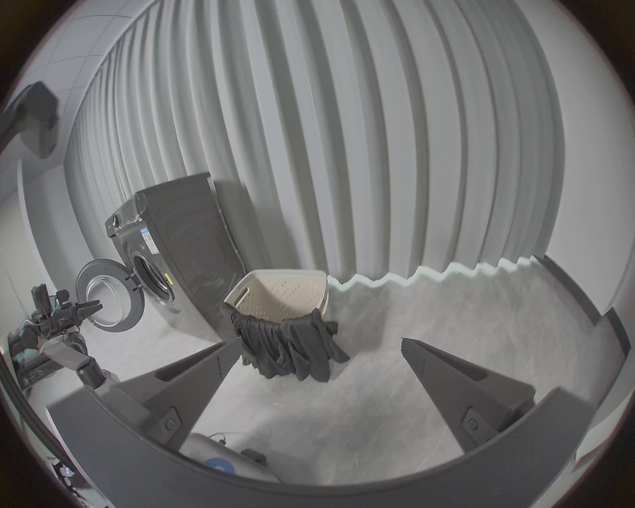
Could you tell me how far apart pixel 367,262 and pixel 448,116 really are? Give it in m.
0.894 metres
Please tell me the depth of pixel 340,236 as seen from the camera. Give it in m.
0.944 metres
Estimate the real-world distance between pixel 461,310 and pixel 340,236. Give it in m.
0.781 metres
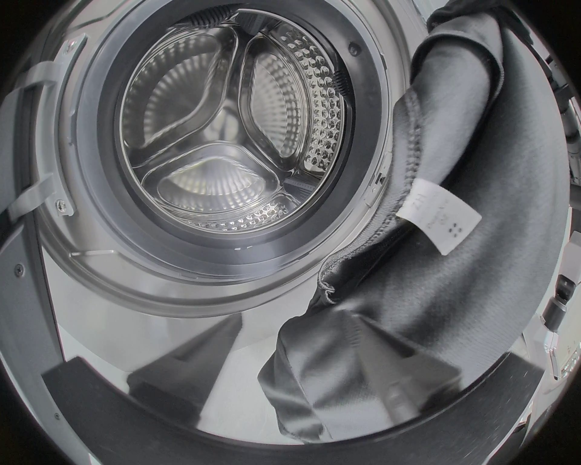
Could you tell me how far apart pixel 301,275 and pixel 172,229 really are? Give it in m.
0.211 metres
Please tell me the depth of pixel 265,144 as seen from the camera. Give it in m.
0.396 metres
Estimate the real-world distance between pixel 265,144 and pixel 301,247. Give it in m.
0.324 metres
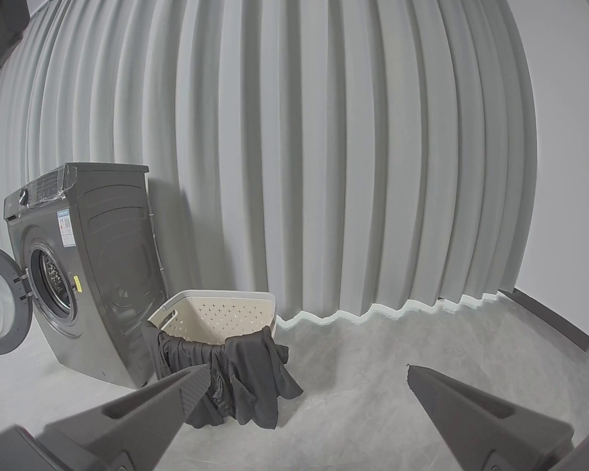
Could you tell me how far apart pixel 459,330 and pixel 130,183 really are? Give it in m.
1.715 metres
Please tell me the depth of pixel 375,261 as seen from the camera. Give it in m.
1.077 metres
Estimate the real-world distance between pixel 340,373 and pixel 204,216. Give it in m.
0.941 metres
